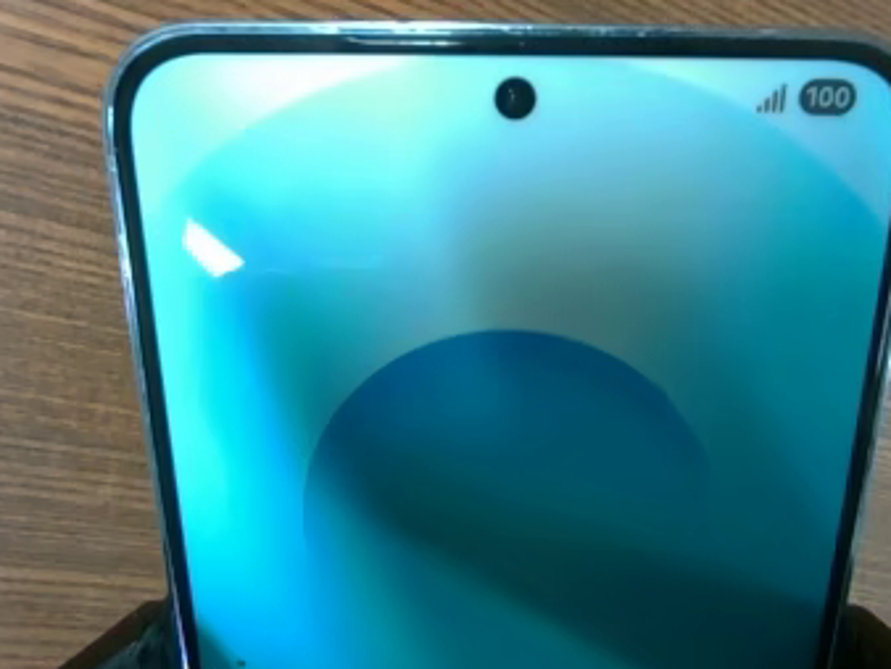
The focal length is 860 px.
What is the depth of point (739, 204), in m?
0.079
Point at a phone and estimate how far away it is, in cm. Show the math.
Location: (512, 246)
Opposite edges: (148, 424), (876, 424)
Apparent span = 876 - 148 = 728 px
Physical span ~ 7.1 cm
Distance = focal length * physical span / apparent span = 860 * 7.1 / 728 = 8.4 cm
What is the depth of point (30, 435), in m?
0.156
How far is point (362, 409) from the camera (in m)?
0.083
